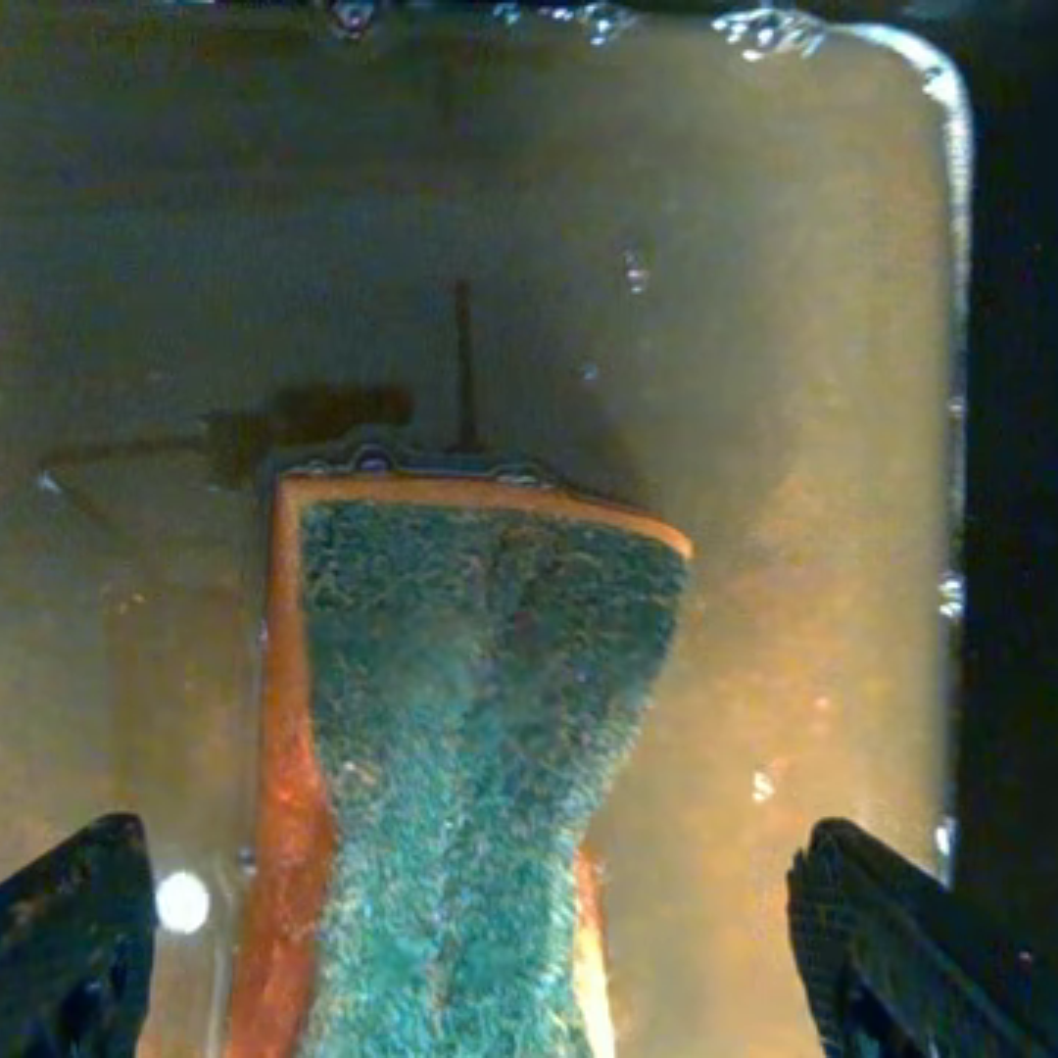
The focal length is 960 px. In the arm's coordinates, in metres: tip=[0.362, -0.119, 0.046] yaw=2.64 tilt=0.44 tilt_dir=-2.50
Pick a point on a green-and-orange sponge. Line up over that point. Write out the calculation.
Green-and-orange sponge: at (468, 677)
Going straight down, the gripper lands at: (431, 794)
Error right in the image ≈ 0.004 m
Error up in the image ≈ 0.014 m
Image right, in the arm's axes = (cos(yaw), sin(yaw)) = (cos(2.64), sin(2.64)) = (-0.877, 0.481)
Image up, in the arm's axes = (-sin(yaw), cos(yaw)) = (-0.481, -0.877)
Move = error right × image right + error up × image up = 0.004 × (-0.877, 0.481) + 0.014 × (-0.481, -0.877) = (-0.010, -0.010) m
New position = tip + move = (0.362, -0.119) + (-0.010, -0.010) = (0.352, -0.129) m
Distance to move = √((-0.010)² + (-0.010)²) = 0.014 m
Lined up before moving (within 0.02 m)? 0.014 < 0.02, so yes
